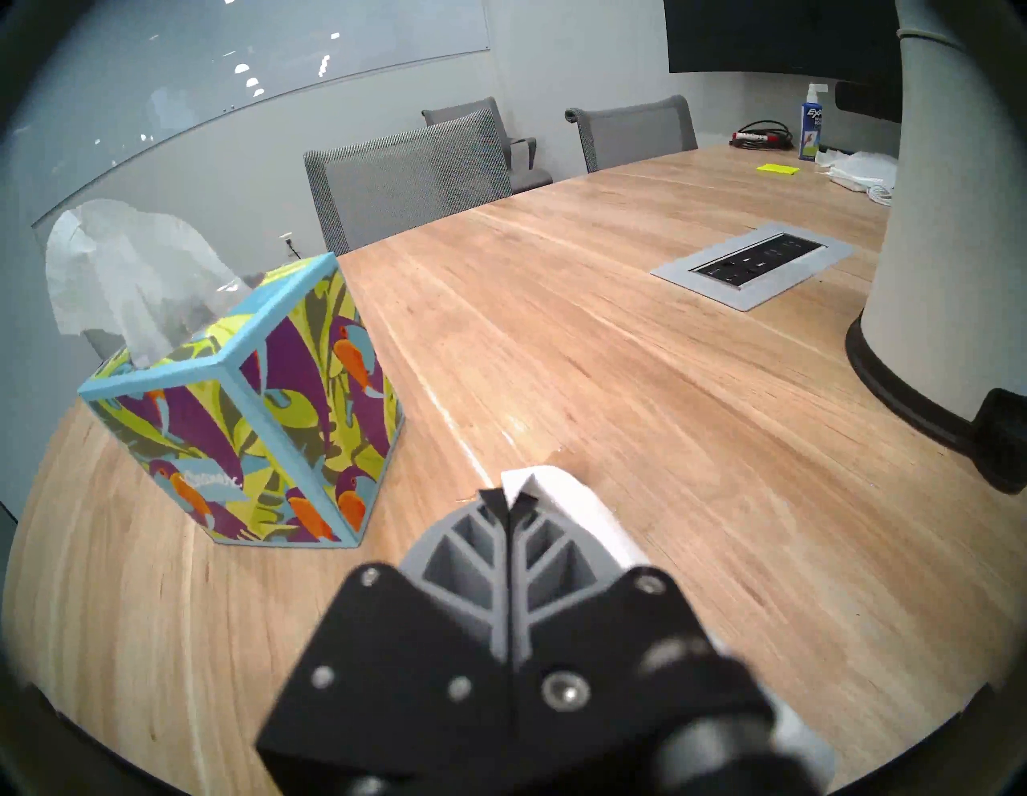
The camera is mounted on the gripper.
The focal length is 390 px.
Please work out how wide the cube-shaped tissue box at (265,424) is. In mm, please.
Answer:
I'd say 144 mm.
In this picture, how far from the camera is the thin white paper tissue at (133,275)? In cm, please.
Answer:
Roughly 14.6 cm.
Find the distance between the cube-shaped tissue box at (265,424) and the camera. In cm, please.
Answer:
It's roughly 15.4 cm from the lens.
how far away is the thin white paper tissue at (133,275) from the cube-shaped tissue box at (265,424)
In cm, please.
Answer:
Close to 9.8 cm.
